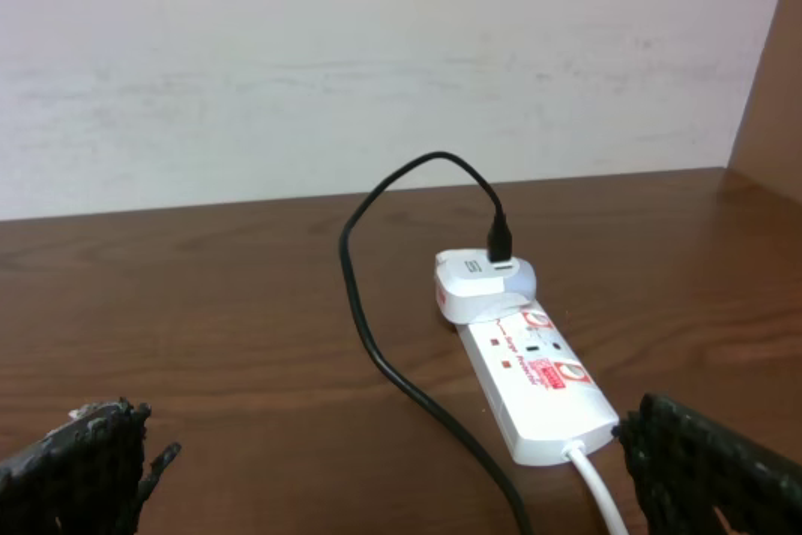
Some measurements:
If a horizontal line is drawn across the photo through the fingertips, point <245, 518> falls below it.
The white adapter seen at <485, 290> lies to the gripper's right.
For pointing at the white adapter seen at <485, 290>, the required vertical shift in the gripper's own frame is down.
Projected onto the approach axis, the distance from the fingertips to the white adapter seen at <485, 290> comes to 9.2 in.
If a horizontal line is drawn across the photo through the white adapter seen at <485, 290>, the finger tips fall below it.
